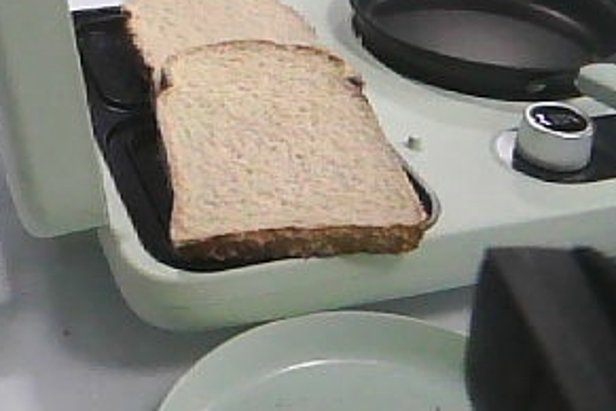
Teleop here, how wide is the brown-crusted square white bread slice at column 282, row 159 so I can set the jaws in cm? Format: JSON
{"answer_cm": 10.2}
